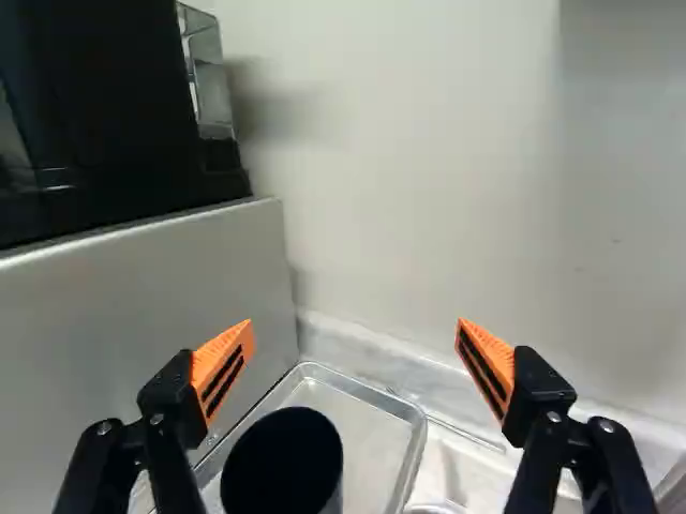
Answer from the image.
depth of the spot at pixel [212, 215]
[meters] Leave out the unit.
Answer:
0.266
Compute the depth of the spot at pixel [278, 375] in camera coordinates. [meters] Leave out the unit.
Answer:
0.416
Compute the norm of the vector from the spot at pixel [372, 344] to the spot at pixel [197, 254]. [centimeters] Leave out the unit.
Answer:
29.0
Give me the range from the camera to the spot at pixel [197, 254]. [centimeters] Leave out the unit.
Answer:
25.8
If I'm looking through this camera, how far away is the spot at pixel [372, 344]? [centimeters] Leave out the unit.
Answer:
42.6
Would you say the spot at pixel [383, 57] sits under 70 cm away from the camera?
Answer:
yes
